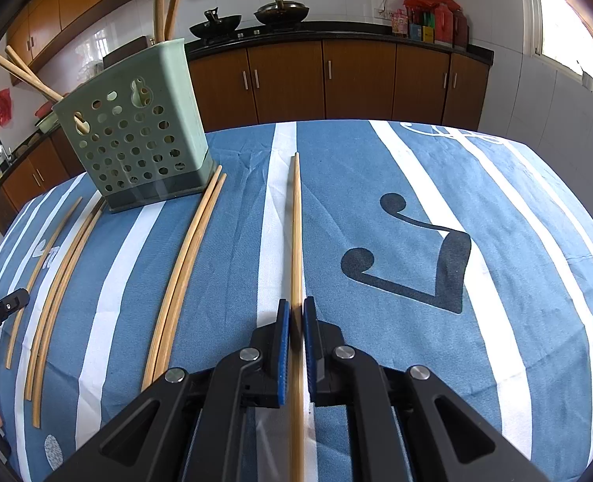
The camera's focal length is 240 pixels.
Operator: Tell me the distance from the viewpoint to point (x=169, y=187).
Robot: Point (x=169, y=187) sits about 8.1 in away.
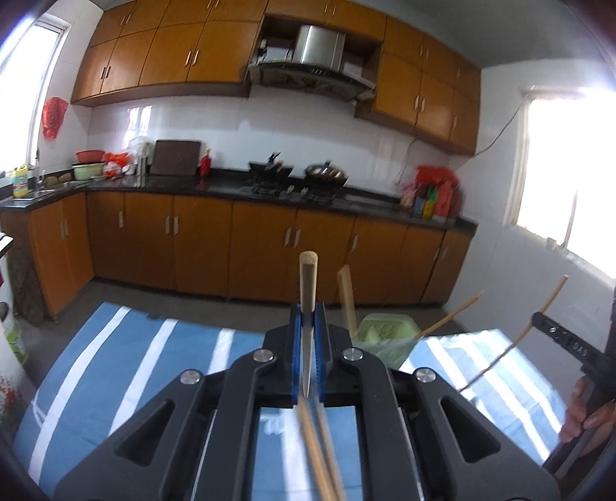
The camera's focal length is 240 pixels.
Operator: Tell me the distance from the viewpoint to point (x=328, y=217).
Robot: Point (x=328, y=217) sits about 57.0 in away.
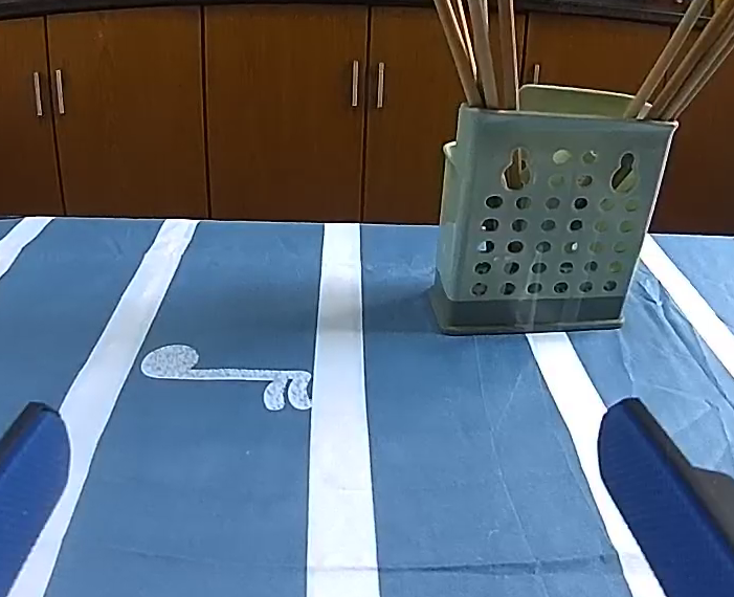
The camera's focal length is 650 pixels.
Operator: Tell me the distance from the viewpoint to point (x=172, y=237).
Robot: Point (x=172, y=237) sits about 19.3 in away.
